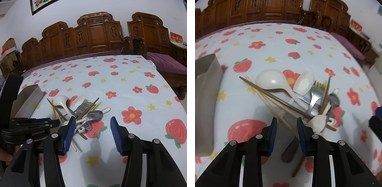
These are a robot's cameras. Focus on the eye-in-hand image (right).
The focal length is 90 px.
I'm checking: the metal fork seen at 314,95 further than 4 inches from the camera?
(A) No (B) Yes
B
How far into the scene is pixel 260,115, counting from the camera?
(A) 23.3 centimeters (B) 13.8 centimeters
B
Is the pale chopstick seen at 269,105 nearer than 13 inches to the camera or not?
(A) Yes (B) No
A
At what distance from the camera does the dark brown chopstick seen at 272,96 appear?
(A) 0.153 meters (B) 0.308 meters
A
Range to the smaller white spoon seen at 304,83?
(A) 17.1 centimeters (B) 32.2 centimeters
A
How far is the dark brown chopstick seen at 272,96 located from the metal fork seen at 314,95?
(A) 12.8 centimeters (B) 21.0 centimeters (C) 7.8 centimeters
C
